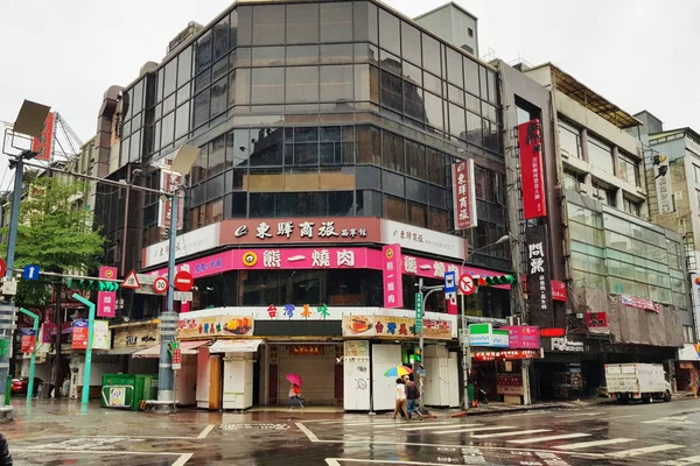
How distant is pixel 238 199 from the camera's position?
1164 inches

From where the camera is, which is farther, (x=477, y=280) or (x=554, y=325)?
(x=554, y=325)

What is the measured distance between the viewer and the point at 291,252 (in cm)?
2875

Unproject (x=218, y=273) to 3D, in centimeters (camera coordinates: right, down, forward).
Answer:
(-625, 192, 2961)

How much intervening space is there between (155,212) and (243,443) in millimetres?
23337

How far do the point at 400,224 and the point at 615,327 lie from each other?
19.0 meters

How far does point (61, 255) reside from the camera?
37406mm

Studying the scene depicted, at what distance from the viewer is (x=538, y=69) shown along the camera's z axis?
4356cm

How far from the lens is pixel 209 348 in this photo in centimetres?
2788

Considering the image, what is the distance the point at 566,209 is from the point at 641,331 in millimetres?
10728

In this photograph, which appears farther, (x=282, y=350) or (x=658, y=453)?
(x=282, y=350)

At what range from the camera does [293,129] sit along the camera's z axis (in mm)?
30266

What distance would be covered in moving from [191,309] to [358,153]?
1158 cm

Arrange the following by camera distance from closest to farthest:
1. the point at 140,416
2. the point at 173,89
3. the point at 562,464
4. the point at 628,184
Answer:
the point at 562,464 < the point at 140,416 < the point at 173,89 < the point at 628,184

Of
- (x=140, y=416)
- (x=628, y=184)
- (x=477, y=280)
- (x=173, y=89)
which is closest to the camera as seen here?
(x=140, y=416)

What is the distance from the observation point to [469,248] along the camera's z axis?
33.8 metres

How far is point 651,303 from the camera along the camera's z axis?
149 ft

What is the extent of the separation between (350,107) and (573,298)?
63.5 feet

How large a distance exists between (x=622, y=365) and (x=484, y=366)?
7.74 m

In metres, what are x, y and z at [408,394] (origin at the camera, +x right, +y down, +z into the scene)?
(2.27, 6.24, 23.98)

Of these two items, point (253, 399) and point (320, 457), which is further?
point (253, 399)

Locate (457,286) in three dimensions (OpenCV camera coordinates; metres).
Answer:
(4.94, 2.43, 28.44)

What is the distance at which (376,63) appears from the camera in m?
31.2
